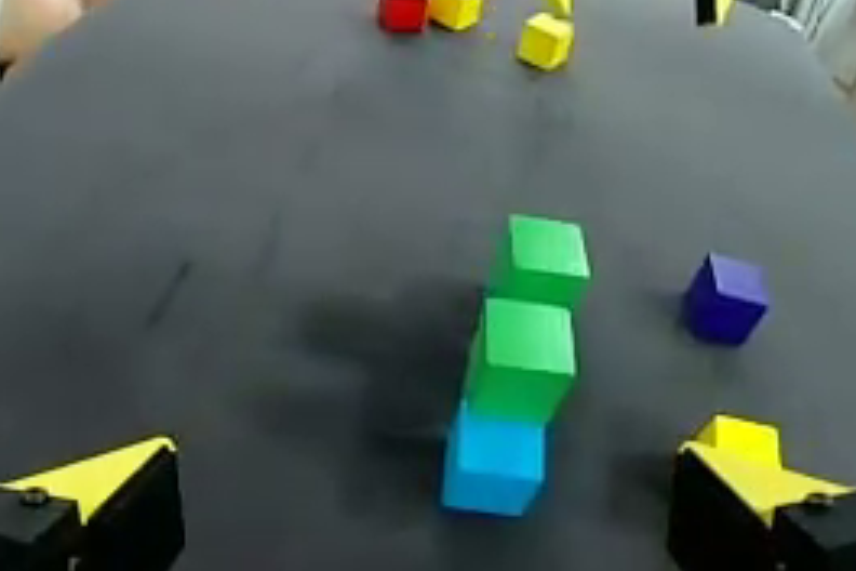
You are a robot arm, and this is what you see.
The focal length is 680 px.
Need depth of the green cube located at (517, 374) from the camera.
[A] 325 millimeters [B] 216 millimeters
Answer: B
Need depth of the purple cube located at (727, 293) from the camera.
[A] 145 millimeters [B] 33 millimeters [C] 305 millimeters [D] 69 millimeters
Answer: C
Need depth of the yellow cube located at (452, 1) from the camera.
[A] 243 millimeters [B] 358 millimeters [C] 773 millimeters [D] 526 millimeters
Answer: D
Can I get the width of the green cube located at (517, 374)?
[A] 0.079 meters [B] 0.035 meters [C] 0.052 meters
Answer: B
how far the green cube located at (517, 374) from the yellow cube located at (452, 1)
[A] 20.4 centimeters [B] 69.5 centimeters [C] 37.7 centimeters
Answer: C
